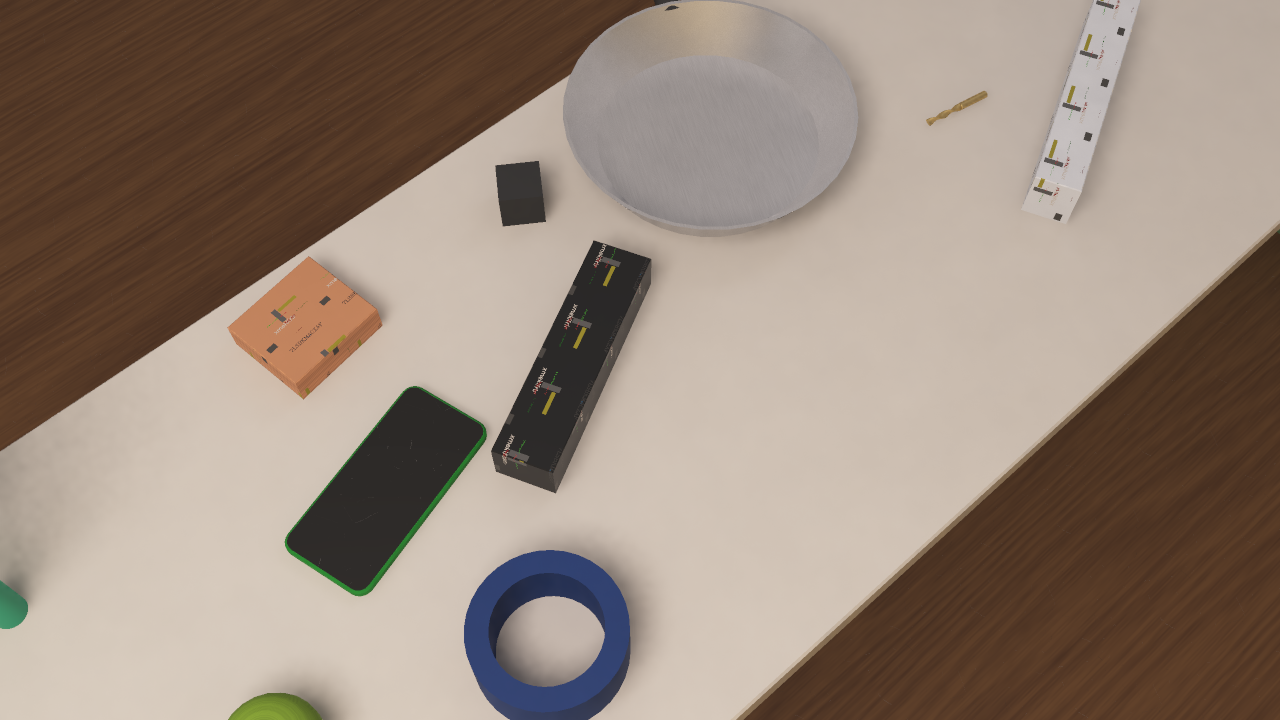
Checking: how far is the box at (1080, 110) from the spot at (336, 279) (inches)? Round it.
~24 in
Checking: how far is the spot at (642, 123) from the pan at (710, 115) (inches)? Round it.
~2 in
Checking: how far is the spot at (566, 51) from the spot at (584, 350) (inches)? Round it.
~53 in
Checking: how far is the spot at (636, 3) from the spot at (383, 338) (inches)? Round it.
~55 in
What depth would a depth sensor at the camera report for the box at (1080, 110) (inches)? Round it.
~42 in
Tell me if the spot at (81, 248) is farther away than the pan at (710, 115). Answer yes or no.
yes
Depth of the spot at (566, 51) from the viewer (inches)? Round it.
~87 in
